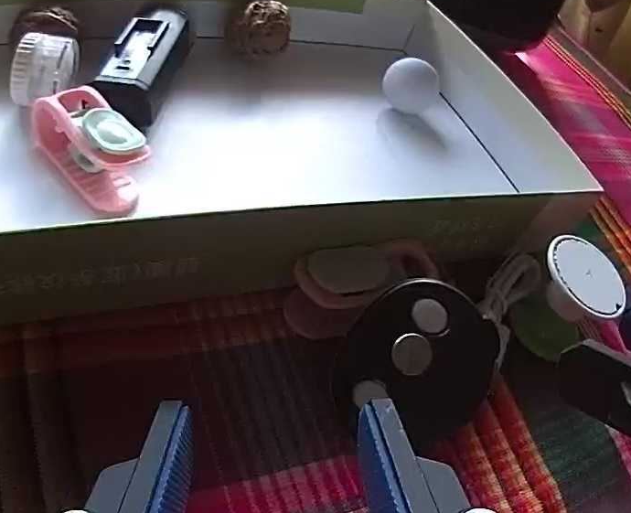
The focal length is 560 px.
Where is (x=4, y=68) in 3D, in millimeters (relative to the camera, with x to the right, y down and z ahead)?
(-123, -77, 192)

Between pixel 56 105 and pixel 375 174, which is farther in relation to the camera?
pixel 375 174

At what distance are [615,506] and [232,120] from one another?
0.20 m

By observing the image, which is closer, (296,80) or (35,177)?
(35,177)

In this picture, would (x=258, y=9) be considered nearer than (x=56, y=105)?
No

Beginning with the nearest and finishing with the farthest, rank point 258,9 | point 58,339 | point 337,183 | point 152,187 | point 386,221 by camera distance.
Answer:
point 58,339
point 386,221
point 152,187
point 337,183
point 258,9

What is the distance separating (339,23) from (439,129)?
2.93 inches

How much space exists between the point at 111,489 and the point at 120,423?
43 millimetres

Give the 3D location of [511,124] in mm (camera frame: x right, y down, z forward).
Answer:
(89, -60, 241)

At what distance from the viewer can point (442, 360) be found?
14.3 centimetres

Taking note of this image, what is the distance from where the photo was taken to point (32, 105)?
0.585 ft

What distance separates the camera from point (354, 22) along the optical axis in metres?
0.27

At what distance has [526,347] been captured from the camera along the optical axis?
0.606 feet

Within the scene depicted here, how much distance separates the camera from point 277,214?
0.14 m

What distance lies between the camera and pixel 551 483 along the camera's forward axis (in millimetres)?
152

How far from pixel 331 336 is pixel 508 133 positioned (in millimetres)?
142

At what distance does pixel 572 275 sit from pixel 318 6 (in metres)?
0.17

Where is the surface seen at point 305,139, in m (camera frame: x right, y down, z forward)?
(-0.003, -0.046, 0.218)

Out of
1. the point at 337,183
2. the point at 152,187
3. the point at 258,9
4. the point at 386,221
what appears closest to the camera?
the point at 386,221

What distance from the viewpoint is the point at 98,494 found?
8.3 centimetres

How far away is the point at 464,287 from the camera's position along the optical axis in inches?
7.63

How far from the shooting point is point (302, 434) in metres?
0.14

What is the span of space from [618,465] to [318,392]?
0.11 m
